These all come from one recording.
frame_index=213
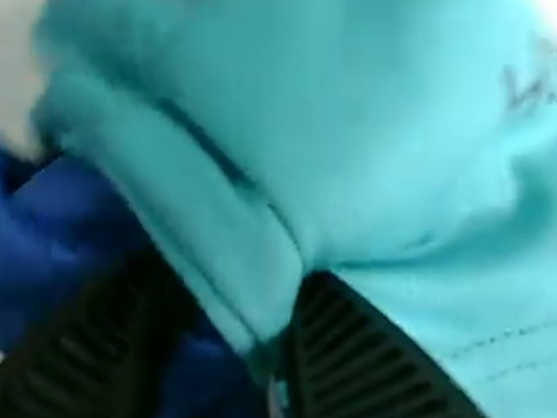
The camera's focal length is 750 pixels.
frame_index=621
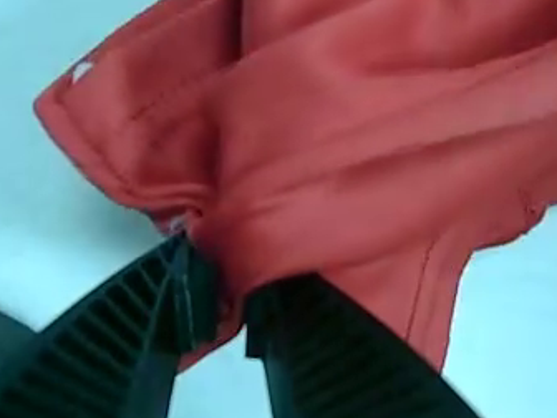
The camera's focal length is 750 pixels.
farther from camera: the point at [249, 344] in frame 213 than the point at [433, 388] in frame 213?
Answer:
yes
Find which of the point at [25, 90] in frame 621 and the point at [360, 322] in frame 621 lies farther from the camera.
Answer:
point at [25, 90] in frame 621
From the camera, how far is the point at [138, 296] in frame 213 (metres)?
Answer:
0.116
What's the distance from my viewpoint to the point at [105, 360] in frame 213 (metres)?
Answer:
0.101
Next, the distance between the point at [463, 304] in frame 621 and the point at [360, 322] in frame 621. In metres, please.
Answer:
0.129
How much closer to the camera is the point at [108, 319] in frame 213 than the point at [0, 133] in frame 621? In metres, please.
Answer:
0.093
